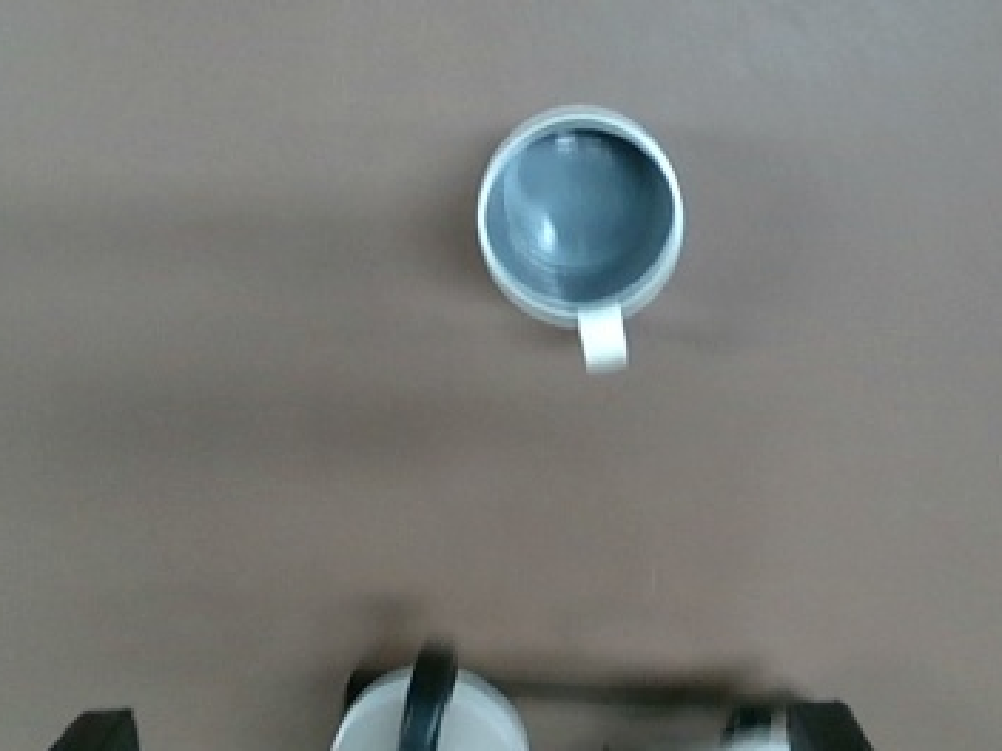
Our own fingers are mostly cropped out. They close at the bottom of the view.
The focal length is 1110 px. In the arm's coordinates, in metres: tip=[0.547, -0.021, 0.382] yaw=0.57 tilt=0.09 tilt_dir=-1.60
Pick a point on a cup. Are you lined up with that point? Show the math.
Cup: pixel (582, 220)
Where the gripper would land: (547, 298)
Offset right in the picture ~ 0.017 m
Offset up in the picture ~ 0.039 m
Picture right, in the arm's axes = (cos(yaw), sin(yaw)) = (cos(0.57), sin(0.57)) = (0.842, 0.540)
Picture up, in the arm's axes = (-sin(yaw), cos(yaw)) = (-0.540, 0.842)
Move = offset right * picture right + offset up * picture up = 0.017 * (0.842, 0.540) + 0.039 * (-0.540, 0.842) = (-0.007, 0.042) m
Target = tip + move = (0.547, -0.021) + (-0.007, 0.042) = (0.540, 0.021) m
Length of the move = sqrt((-0.007)**2 + 0.042**2) = 0.043 m
Lined up (within 0.02 m)? 0.043 >= 0.02, so no
